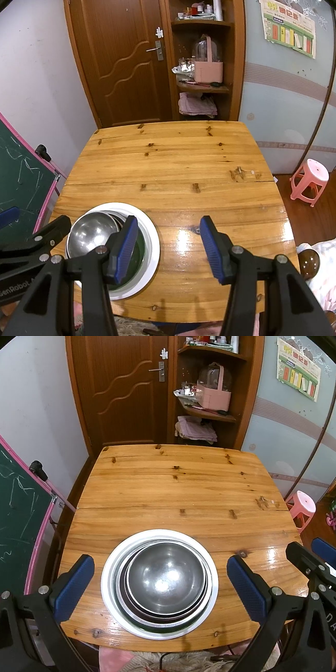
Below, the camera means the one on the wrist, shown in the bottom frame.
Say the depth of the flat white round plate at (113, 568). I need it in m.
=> Approximately 0.284 m
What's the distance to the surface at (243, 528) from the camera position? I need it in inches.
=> Approximately 14.9 in
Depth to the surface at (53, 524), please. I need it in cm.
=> Approximately 80.5 cm
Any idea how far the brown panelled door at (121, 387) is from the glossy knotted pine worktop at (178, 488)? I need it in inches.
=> Approximately 48.3 in
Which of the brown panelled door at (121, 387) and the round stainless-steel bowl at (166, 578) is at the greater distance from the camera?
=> The brown panelled door
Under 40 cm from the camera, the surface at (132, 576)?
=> Yes
